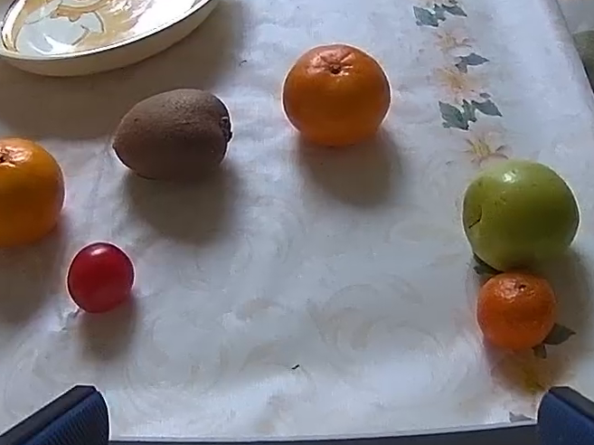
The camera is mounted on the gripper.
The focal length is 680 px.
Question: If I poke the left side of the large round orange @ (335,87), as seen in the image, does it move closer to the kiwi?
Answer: no

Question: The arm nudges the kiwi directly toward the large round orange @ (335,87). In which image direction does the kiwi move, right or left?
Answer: right

